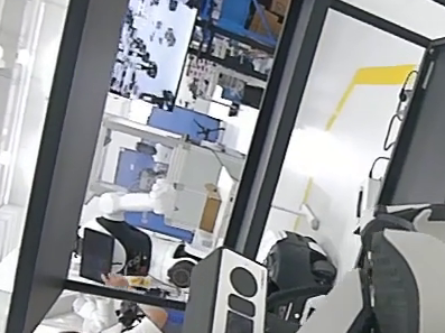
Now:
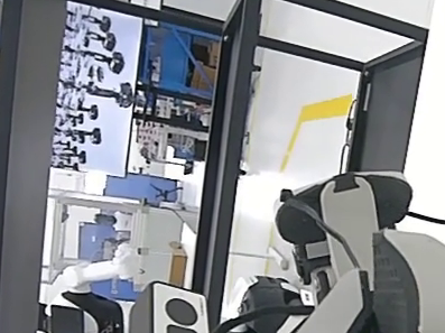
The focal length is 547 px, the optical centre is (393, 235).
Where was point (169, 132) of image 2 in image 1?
[221, 72]
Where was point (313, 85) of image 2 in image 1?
[372, 50]
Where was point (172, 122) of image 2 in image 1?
[225, 63]
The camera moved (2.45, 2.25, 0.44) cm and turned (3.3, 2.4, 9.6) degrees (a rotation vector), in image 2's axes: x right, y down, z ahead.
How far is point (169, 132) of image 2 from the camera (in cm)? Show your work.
Match in image 1: (221, 72)
Lens distortion: small
With the camera's turn undone = (221, 72) rotated by (-3.3, -2.4, -9.6) degrees = (176, 136)
Disparity in x = 176 - 169 = 7 px, too small to triangulate
Estimated depth ≈ 396.5 cm
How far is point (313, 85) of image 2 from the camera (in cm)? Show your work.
Match in image 1: (372, 50)
Lens distortion: small
With the camera's turn undone = (372, 50) rotated by (-3.3, -2.4, -9.6) degrees = (322, 92)
Disparity in x = 322 - 313 = 9 px, too small to triangulate
Estimated depth ≈ 317.6 cm
